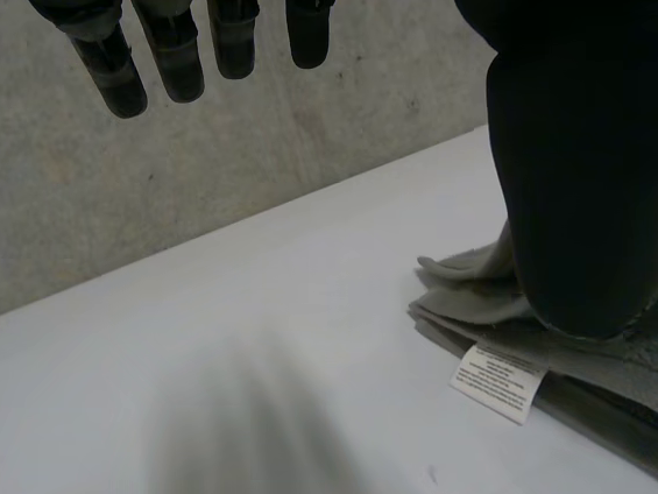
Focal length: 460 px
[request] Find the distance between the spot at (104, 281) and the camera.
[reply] It's 593 mm away.
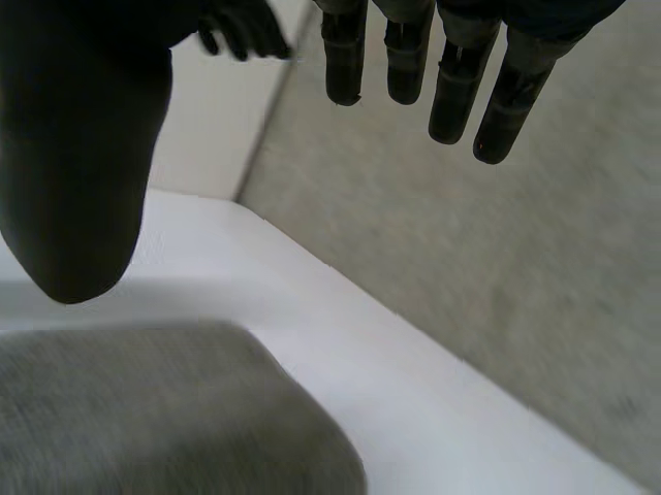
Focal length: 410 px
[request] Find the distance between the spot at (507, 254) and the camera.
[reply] It's 581 mm away.
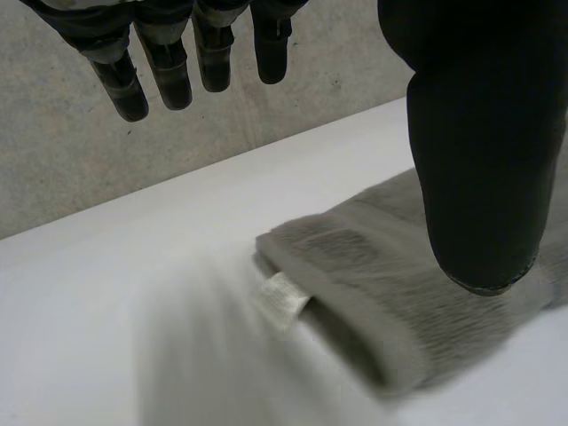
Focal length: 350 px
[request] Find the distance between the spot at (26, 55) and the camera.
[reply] It's 508 mm away.
